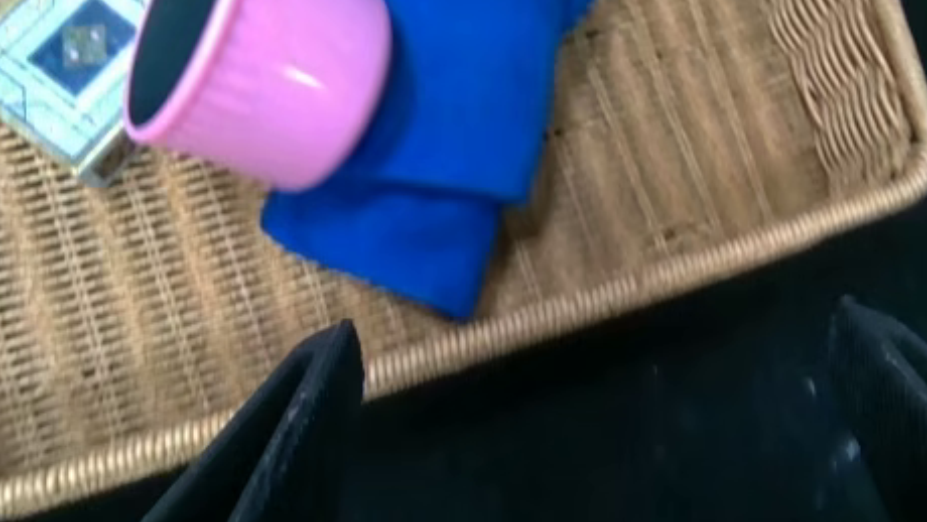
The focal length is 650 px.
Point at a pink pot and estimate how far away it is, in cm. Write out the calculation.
Position in the image: (260, 65)
Edge pixels: (127, 91), (381, 91)
Apparent span = 381 − 127 = 254 px
Real span ≈ 7.8 cm
Distance from the camera = focal length × real span ÷ apparent span = 650 × 7.8 ÷ 254 = 20.0 cm
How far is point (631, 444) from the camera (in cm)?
28.5
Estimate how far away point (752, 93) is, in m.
0.304
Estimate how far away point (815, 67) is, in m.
0.290
